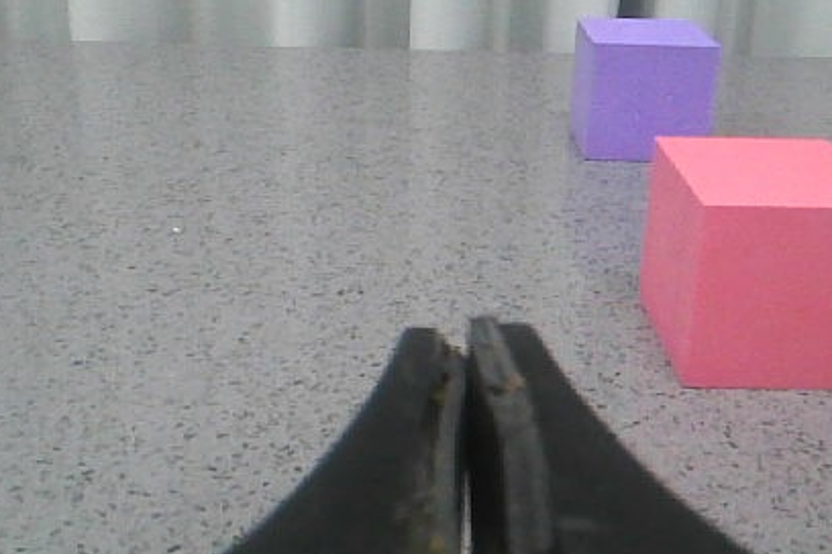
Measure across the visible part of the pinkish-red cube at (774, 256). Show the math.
Actual size: about 8.2 cm
Edge pixels: (772, 388), (776, 139)
Size in pixels = sqrt((776 - 772)^2 + (388 - 139)^2) = 249 px
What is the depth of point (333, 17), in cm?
71.2
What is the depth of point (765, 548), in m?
0.24
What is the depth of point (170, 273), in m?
0.36
